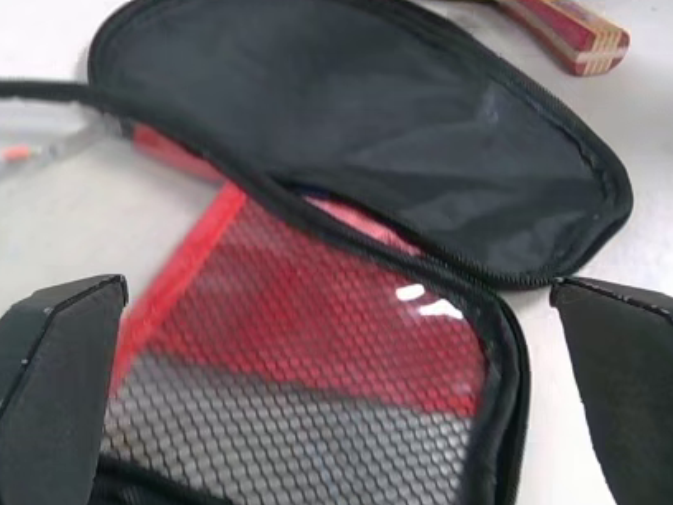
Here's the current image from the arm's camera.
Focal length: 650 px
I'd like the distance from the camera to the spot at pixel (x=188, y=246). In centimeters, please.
19.2 cm.

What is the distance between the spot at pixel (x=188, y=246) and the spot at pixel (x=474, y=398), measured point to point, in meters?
0.091 m.

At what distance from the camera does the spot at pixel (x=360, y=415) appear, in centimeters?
16.4 cm.

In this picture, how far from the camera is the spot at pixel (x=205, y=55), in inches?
11.7 in.

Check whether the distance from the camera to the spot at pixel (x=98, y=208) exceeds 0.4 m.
No.

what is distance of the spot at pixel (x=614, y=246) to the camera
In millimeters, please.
259 mm.

